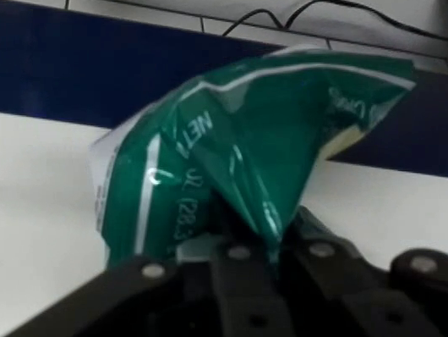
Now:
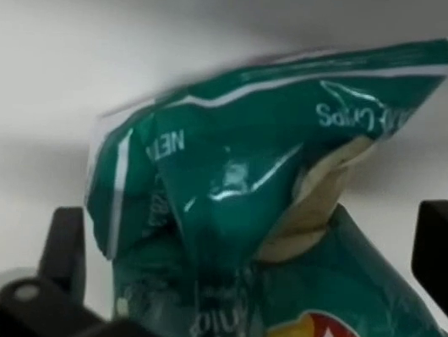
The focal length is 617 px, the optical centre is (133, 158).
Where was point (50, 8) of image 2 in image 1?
out of view
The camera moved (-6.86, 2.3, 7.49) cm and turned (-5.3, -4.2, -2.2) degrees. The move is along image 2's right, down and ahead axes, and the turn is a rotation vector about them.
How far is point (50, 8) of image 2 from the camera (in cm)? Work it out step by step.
Match in image 1: out of view, so can't triangulate
Depth by eye ≈ 16.8 cm
